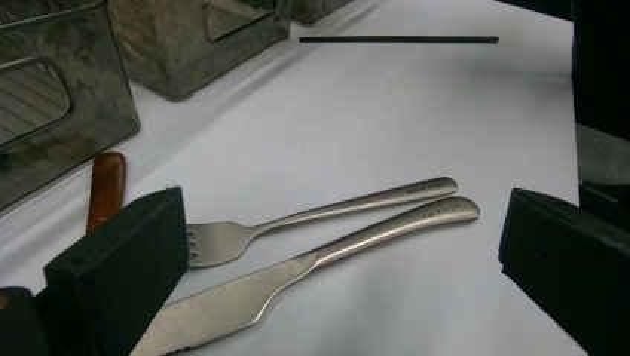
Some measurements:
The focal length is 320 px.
### Which lies at the greater depth: the brushed-steel fork near (297, 223) or the point at (33, 74)?
the point at (33, 74)

### how far away is the point at (589, 294) from the camera in this shot
(in cm) A rough figure will do. Say it as you would aloud.
six centimetres

### Check whether the point at (135, 195) lies at a greater depth than the point at (430, 322).
yes

